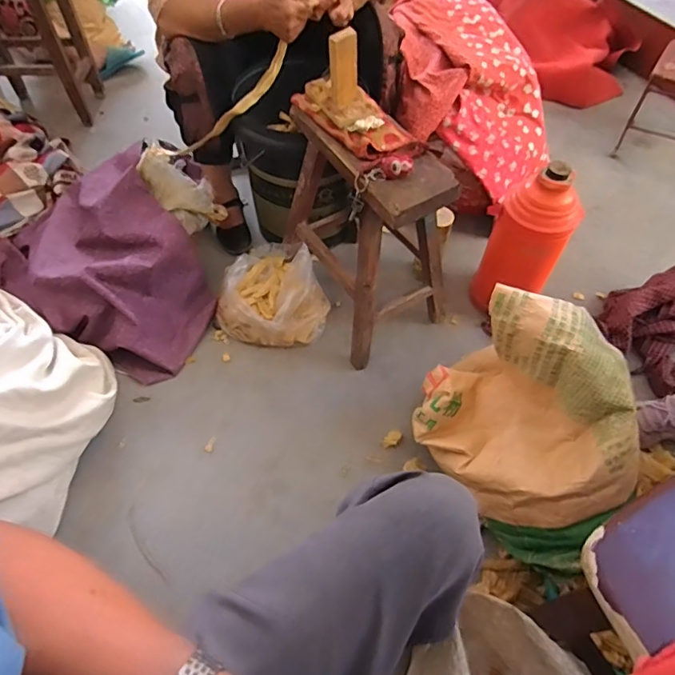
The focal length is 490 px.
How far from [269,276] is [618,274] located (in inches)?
36.07

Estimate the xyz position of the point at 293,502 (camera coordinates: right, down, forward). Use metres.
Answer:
(-0.085, 0.316, 0.935)

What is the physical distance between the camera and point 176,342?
3.659 ft

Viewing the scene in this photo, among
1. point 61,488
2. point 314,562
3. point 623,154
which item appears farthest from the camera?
point 623,154

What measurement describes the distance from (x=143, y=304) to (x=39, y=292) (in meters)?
0.235

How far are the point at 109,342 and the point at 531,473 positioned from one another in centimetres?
88.8

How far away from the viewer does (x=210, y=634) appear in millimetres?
425

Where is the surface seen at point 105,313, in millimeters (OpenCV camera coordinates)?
(-513, -52, 1082)

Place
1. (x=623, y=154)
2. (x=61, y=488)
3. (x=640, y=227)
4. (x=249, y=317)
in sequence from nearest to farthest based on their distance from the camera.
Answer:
(x=61, y=488) < (x=249, y=317) < (x=640, y=227) < (x=623, y=154)

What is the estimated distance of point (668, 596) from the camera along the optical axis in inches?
18.41

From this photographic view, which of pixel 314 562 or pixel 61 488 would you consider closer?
pixel 314 562

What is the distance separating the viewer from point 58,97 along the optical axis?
1669mm

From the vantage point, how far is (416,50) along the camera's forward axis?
1.253 metres

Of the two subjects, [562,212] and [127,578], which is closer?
[127,578]

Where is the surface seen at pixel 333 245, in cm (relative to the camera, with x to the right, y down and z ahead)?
(-1.0, -25.4, 134.3)

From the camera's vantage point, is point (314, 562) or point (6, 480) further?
point (6, 480)

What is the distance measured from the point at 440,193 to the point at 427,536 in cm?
56.2

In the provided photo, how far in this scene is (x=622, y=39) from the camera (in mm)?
1863

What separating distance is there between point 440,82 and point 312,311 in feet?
2.090

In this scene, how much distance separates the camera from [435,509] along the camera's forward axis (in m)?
0.444

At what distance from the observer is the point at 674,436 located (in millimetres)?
976

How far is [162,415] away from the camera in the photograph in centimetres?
104.3

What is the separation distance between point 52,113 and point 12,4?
0.395m
